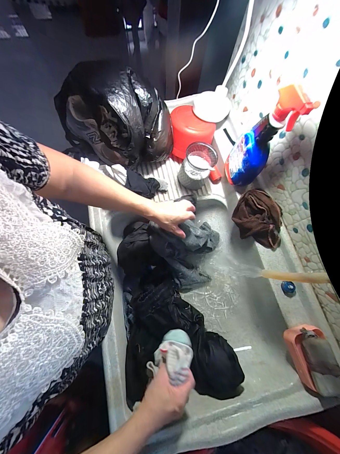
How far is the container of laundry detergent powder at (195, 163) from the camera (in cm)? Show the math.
Edge pixels: (206, 143), (189, 189)
Actual span ≈ 16.8 cm
Span in the image = √((206 - 189)² + (189 - 143)²) = 49 px
Focal length ≈ 160 px
Distance from the camera = focal length × actual span / span in the image = 160 × 16.8 / 49 = 54.9 cm
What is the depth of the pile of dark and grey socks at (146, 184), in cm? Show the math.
Edge pixels: (126, 176), (167, 190)
Actual span ≈ 14.1 cm
Span in the image = √((167 - 126)² + (190 - 176)²) = 43 px
Distance from the camera = focal length × actual span / span in the image = 160 × 14.1 / 43 = 52.5 cm
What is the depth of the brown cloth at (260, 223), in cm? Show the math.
Edge pixels: (262, 190), (263, 246)
Actual span ≈ 17.5 cm
Span in the image = √((263 - 262)² + (246 - 190)²) = 56 px
Distance from the camera = focal length × actual span / span in the image = 160 × 17.5 / 56 = 50.0 cm
